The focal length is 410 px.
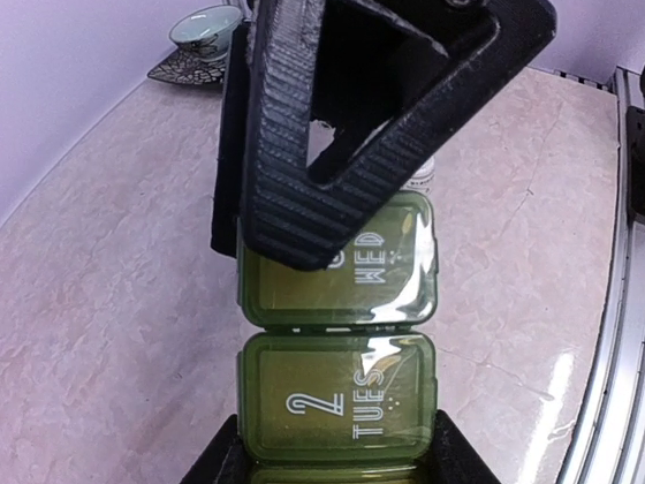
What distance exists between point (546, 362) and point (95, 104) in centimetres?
71.3

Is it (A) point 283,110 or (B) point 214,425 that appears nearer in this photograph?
(A) point 283,110

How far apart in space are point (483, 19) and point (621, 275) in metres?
0.338

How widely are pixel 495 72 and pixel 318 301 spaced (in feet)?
0.190

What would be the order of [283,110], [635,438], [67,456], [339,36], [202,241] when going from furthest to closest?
[202,241] > [67,456] > [635,438] > [339,36] > [283,110]

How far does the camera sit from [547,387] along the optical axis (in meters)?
0.261

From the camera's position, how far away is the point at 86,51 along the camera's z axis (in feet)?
1.731

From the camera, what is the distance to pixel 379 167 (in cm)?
7.8

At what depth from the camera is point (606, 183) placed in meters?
0.355

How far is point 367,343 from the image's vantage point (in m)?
0.079

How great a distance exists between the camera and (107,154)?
20.04 inches

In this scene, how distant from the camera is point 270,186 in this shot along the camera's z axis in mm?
73

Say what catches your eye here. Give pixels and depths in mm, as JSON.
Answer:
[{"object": "lid marked WED", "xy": [394, 264], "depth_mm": 80}, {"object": "dark saucer", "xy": [187, 70], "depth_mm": 586}, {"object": "lid marked TUES", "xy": [335, 396], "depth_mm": 77}]

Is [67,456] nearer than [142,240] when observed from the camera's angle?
Yes

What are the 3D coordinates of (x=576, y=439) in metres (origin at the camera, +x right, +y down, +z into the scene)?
(0.184, 0.146, 0.233)

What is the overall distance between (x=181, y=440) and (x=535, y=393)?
27.2 centimetres

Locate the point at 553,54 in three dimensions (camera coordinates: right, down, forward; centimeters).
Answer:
(36.1, -29.1, 51.9)

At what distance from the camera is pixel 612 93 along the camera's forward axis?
1.433 feet
